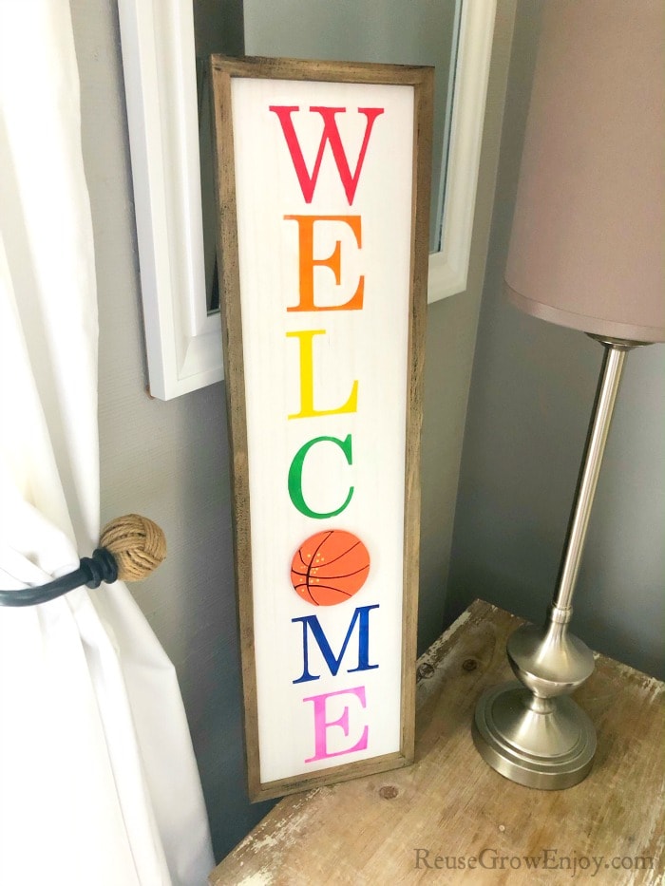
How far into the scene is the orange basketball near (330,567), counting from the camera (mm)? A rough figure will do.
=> 970
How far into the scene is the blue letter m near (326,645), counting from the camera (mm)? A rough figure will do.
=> 990
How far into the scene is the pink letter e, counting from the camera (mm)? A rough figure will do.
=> 1017
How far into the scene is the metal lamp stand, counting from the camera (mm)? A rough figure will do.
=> 1042
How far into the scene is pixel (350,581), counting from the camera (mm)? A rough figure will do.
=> 982
